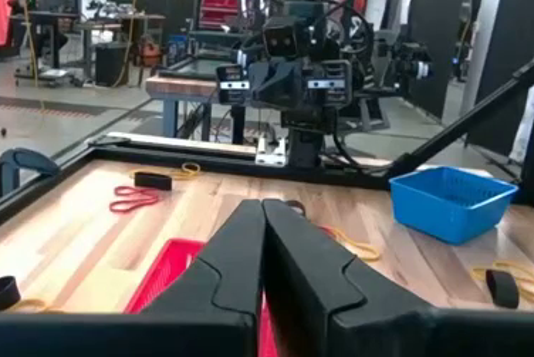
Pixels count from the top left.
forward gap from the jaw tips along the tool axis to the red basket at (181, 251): 10.1 in
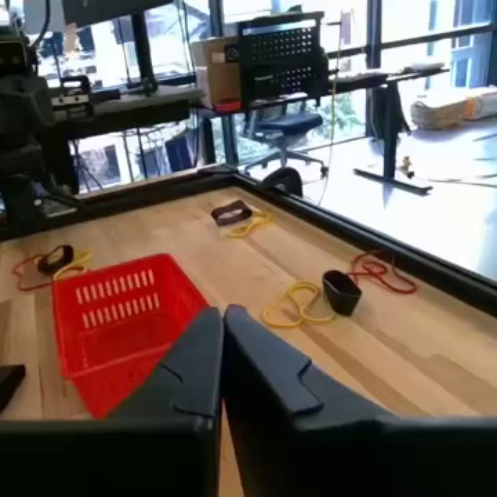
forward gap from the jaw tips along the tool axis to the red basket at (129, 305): 11.5 in
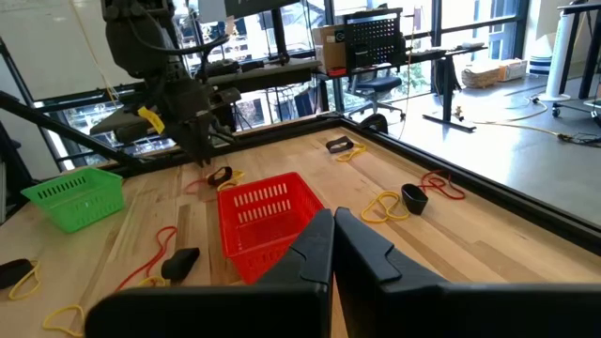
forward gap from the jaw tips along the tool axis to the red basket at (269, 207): 11.6 in
